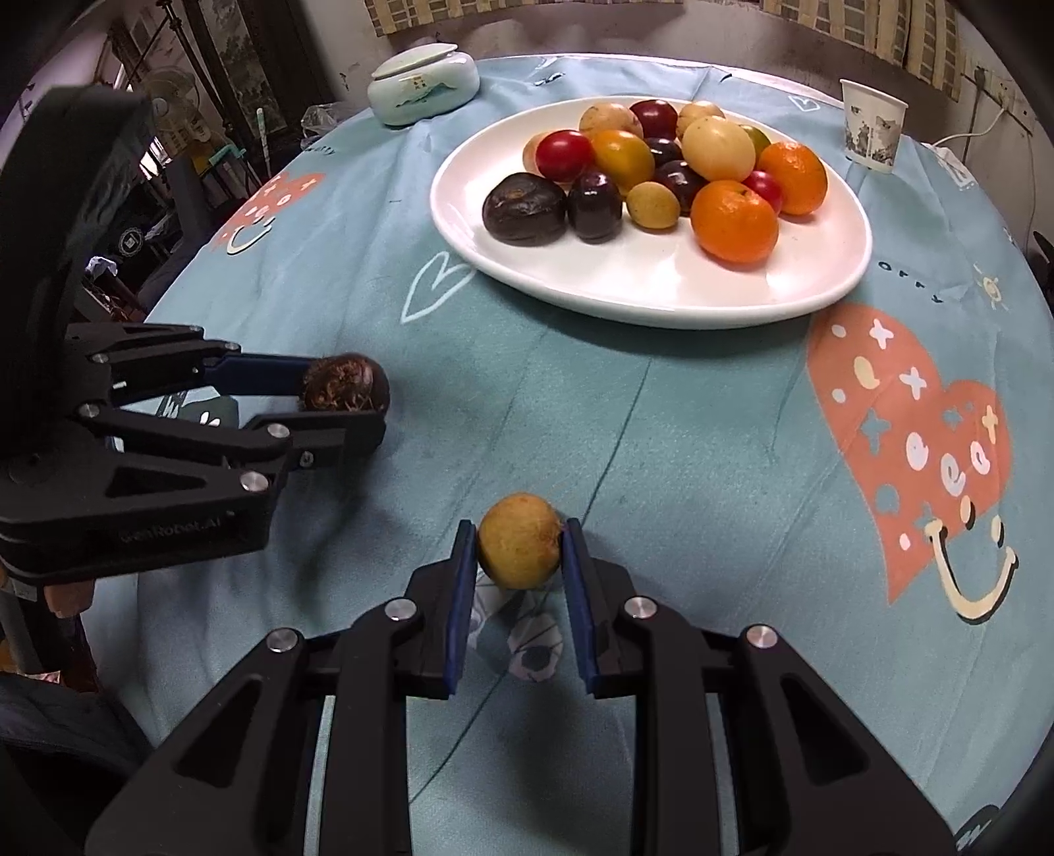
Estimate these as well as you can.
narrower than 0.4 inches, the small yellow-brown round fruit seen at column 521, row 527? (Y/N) N
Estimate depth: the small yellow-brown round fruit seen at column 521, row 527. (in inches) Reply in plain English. From the viewpoint of this photo, the small yellow-brown round fruit seen at column 521, row 527 is 4.3 inches away.
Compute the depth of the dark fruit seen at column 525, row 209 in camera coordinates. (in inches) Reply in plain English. Judging by eye, the dark fruit seen at column 525, row 209 is 7.0 inches from the camera.
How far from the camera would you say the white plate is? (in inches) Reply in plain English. The white plate has a depth from the camera of 6.8 inches.
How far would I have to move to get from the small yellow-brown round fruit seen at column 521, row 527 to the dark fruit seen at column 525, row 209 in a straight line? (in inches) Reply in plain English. In the real scene, the small yellow-brown round fruit seen at column 521, row 527 and the dark fruit seen at column 525, row 209 are separated by 6.0 inches, point to point.
